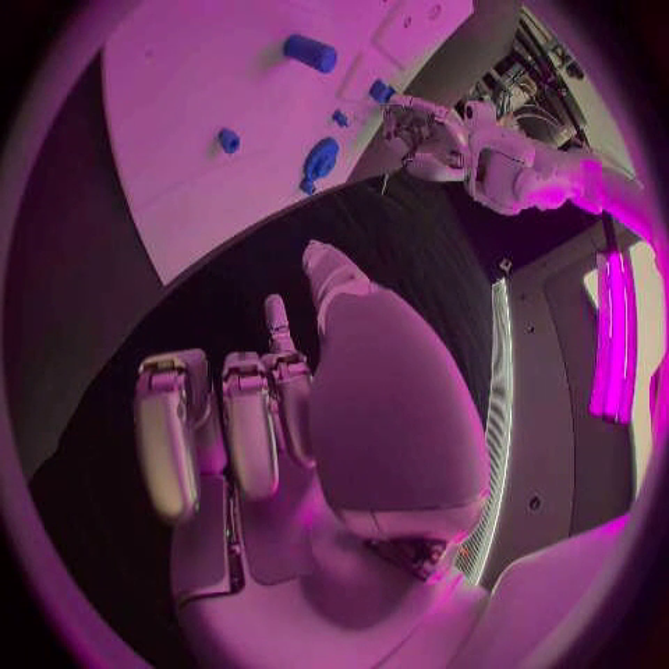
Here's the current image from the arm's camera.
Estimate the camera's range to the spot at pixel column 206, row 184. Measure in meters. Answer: 0.127m
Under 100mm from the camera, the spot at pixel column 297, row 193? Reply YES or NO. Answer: NO
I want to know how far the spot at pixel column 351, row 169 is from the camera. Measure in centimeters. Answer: 35.5cm
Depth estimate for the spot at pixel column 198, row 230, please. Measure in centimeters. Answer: 16.3cm
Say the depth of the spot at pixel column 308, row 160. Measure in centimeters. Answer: 21.7cm
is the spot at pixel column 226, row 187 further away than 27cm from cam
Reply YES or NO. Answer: NO
